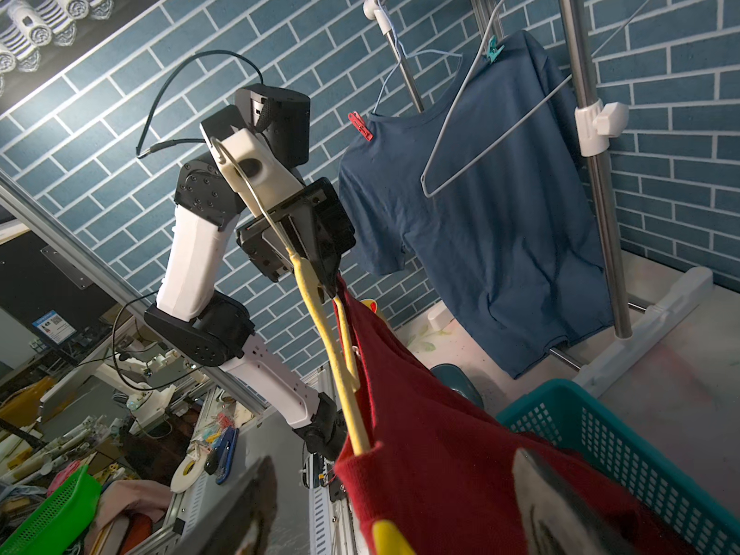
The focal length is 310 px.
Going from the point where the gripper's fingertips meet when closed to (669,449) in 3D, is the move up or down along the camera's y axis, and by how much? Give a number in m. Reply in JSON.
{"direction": "down", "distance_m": 0.166}

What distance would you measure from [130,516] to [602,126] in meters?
1.677

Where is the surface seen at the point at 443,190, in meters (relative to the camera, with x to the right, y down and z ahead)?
(0.153, -0.164, 0.634)

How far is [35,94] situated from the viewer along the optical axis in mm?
621

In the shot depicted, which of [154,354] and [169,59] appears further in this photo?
[154,354]

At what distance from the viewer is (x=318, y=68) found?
681 mm

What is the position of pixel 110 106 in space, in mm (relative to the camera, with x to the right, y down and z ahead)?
(-500, -308, 645)

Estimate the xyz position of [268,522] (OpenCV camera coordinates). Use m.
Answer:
(-0.029, 0.066, 0.090)

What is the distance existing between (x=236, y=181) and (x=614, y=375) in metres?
0.593

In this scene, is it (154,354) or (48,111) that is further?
(154,354)

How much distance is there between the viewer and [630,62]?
0.482m

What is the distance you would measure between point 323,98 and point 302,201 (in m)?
0.520

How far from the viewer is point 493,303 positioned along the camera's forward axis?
700 mm

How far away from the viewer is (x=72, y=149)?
26.05 inches

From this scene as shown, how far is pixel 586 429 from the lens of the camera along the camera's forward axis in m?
0.415

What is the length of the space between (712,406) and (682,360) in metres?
0.077

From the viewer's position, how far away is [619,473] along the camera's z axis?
1.261ft

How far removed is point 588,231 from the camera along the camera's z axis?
2.052ft

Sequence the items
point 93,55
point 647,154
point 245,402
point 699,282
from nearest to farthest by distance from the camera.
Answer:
point 699,282
point 647,154
point 93,55
point 245,402

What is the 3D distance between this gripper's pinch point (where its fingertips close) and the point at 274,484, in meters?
0.036

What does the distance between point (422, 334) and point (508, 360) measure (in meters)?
0.254

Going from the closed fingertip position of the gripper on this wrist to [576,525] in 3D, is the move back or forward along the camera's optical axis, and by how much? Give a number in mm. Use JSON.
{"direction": "back", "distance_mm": 32}

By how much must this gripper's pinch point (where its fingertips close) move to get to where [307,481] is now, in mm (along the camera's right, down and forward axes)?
(-141, 366, 588)

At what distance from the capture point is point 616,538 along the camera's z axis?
5.8 centimetres

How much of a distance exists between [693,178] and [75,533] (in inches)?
69.42

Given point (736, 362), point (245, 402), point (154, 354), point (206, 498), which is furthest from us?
point (154, 354)

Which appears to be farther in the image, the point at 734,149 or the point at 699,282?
the point at 699,282
